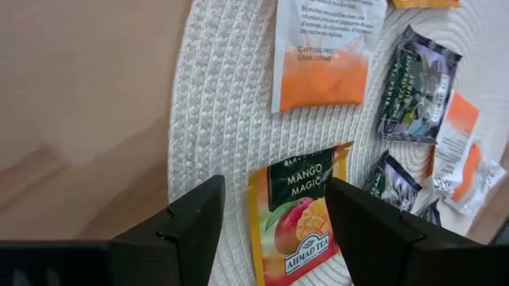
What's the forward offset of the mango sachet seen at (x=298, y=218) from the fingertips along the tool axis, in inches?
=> 0.9 inches
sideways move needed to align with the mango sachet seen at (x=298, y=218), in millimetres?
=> 13 millimetres right
